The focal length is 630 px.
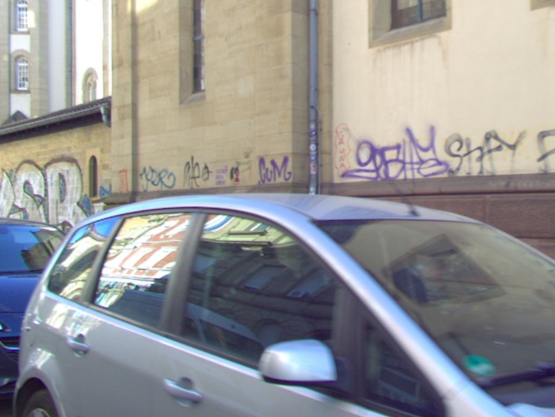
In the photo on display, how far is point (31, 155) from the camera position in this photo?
56.2 feet

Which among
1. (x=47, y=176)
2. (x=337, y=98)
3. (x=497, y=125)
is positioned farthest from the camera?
(x=47, y=176)

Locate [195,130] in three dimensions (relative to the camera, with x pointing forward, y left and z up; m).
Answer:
(10.86, 1.31, 1.26)

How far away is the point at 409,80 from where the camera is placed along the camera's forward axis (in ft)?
25.5

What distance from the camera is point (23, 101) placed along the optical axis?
32673 mm

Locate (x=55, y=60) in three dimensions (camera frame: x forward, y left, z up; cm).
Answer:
(3312, 1054, 702)

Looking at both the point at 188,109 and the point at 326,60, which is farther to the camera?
the point at 188,109

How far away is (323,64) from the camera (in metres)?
8.80

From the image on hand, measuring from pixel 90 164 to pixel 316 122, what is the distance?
7334 mm

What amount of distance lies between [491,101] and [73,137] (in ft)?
35.4

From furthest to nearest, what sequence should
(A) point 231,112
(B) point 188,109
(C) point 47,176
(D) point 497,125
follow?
(C) point 47,176, (B) point 188,109, (A) point 231,112, (D) point 497,125

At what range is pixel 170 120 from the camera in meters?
11.4

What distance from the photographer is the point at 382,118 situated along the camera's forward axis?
26.6ft

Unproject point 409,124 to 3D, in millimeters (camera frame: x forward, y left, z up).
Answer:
(7785, -1654, 1017)

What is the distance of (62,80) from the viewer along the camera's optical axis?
3330cm

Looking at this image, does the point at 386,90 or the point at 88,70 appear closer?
the point at 386,90

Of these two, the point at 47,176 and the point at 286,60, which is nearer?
the point at 286,60

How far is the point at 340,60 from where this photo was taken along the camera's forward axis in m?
8.74

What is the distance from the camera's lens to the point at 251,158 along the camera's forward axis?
9.61 metres

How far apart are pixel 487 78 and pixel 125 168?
755cm

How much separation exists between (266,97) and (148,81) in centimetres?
361

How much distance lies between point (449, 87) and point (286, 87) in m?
2.44

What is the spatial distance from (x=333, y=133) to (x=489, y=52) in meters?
2.62
